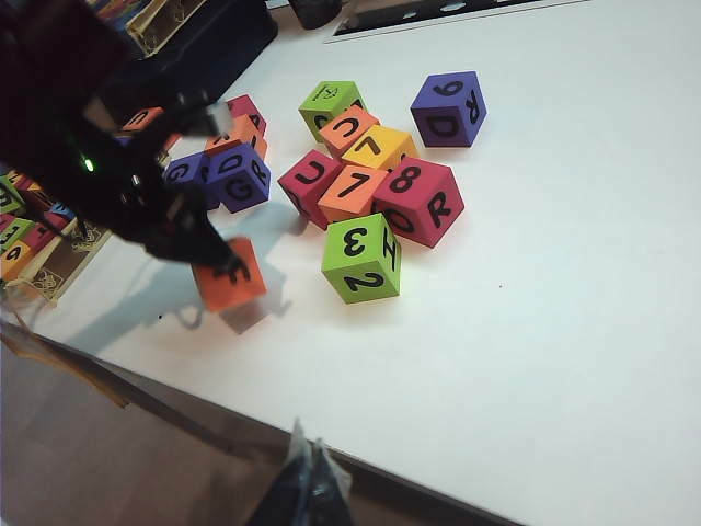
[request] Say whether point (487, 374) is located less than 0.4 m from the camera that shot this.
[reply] Yes.
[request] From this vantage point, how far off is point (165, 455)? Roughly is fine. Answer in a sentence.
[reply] It's roughly 1.38 m from the lens.
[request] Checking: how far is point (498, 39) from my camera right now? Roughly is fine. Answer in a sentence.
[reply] The depth is 0.58 m.
